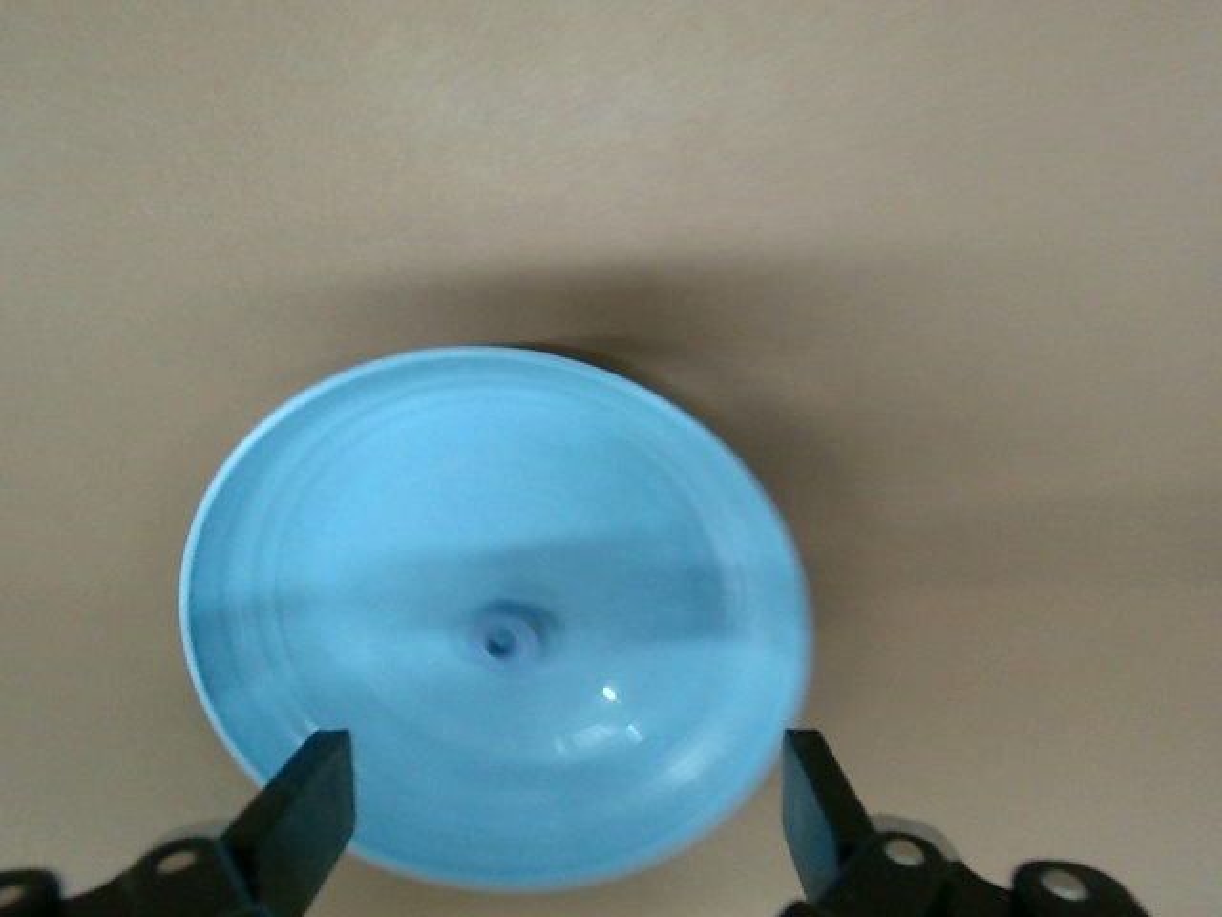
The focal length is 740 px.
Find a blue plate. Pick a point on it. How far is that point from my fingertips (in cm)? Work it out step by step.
Where the fingertips would meet: at (570, 746), depth ≈ 16.4 cm
Blue plate: at (478, 558), depth ≈ 24.2 cm
Forward = object depth − fingertip depth = 24.2 − 16.4 = 7.8 cm
Right of the fingertips ≈ -3.5 cm
Down from the fingertips ≈ -3.2 cm
Distance = √(forward² + right² + down²) = √(7.8² + (-3.5)² + (-3.2)²) = 9.1 cm
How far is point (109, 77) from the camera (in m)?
0.20
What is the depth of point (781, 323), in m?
0.22
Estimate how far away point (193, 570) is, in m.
0.22
